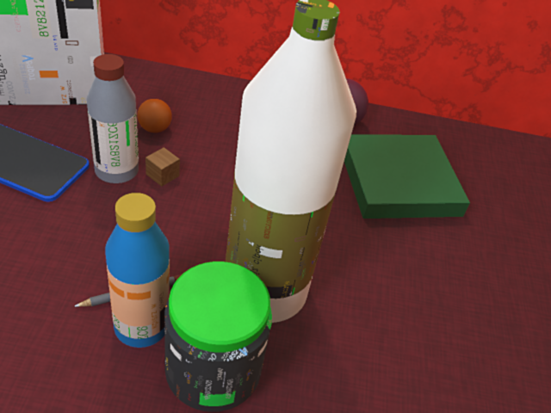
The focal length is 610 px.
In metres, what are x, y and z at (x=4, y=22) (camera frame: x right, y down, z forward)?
(-0.313, -0.212, 0.704)

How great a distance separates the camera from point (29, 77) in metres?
0.76

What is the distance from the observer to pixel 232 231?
1.786ft

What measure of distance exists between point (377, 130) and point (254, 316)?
17.66 inches

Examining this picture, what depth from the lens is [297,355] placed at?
1.892 feet

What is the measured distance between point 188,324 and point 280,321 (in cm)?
16.1

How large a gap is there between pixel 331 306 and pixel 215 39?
0.71m

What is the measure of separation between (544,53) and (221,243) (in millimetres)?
759

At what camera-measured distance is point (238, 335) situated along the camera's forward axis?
0.46 m

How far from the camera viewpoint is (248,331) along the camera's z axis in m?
0.46

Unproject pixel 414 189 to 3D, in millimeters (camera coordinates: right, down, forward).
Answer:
(167, -20, 727)

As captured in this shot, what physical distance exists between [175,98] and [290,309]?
380 mm

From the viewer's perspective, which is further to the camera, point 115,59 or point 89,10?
point 89,10

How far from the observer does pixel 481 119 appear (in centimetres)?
120.3

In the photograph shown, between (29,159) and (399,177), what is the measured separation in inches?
17.21

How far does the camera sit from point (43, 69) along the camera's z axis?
754 millimetres

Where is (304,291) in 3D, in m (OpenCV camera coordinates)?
(0.028, 0.082, 0.590)

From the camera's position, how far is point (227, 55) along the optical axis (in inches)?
46.74

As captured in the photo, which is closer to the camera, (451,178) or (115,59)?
(115,59)

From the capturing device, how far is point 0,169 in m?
0.69
